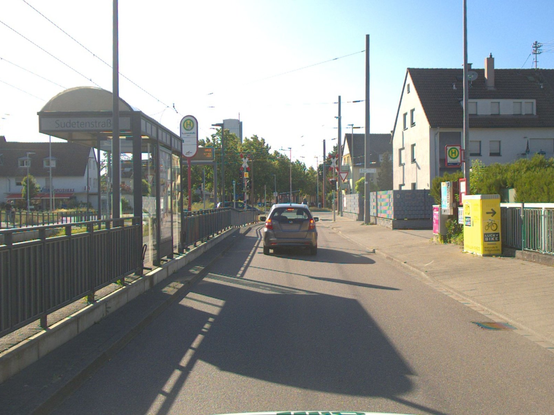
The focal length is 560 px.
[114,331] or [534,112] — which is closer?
[114,331]

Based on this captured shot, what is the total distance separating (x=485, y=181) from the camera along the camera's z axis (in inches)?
644

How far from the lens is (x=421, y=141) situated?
42241 mm

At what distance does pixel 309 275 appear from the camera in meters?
12.3

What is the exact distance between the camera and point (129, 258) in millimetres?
8744

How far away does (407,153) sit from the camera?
46.1 metres

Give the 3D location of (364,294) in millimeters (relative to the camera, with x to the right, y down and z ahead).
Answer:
(1517, 1440, 9670)

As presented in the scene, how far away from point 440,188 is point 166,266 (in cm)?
1149

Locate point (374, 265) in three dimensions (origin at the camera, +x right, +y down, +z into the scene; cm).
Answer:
(255, 143, 1452)

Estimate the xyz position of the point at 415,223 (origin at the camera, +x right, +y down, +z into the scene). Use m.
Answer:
(7.04, 0.79, 28.30)

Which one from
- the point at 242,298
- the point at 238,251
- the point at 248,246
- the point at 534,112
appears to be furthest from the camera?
the point at 534,112

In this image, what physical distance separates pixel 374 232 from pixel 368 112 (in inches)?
362

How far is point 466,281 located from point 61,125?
7.98 meters

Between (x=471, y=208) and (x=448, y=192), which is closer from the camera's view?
(x=471, y=208)

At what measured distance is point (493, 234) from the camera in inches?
556

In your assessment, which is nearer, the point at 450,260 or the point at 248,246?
the point at 450,260

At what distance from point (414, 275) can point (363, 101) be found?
22269 mm

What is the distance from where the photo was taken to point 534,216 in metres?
13.1

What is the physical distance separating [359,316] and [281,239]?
28.6 feet

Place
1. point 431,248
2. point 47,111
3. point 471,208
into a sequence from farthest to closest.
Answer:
point 431,248 > point 471,208 > point 47,111

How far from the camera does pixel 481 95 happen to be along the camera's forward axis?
142 ft

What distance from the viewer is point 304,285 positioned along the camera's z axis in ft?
35.9

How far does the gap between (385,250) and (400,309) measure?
936cm
